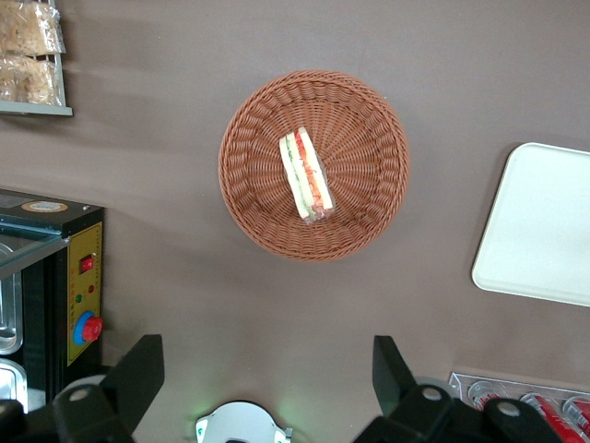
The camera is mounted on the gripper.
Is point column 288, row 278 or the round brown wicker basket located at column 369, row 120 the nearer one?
Looks like the round brown wicker basket located at column 369, row 120.

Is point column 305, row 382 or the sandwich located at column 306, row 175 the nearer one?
Looks like the sandwich located at column 306, row 175.

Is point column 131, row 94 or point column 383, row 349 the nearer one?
Looks like point column 383, row 349.

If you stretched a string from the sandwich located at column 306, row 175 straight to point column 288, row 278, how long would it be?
I get 22.7 centimeters.

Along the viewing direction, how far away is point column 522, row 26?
Close to 54.0 centimeters.

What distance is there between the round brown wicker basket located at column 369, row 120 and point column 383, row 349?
Approximately 48.5 centimeters.

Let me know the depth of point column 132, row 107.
The depth is 58.7 centimeters.

